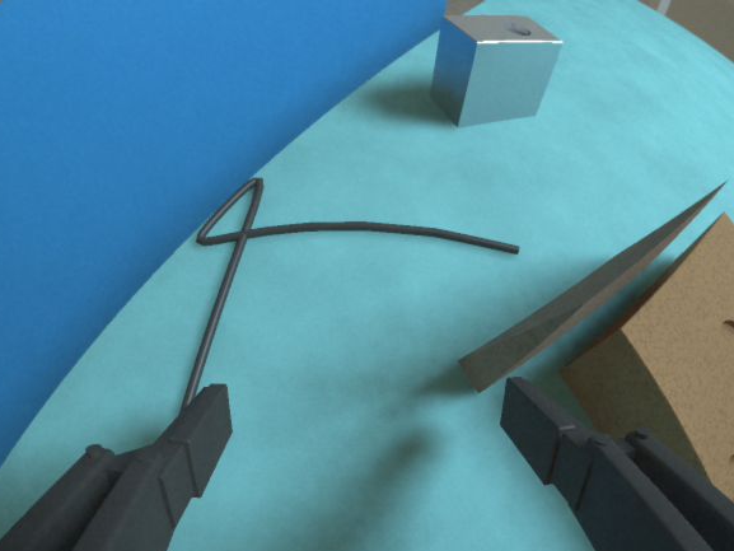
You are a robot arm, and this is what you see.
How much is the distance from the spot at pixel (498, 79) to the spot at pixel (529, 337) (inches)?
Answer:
7 inches
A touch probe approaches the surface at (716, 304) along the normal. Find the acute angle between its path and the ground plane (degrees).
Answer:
90°
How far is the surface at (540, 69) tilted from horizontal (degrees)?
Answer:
90°
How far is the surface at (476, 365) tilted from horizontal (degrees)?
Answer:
90°
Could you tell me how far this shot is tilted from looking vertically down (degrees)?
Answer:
30°
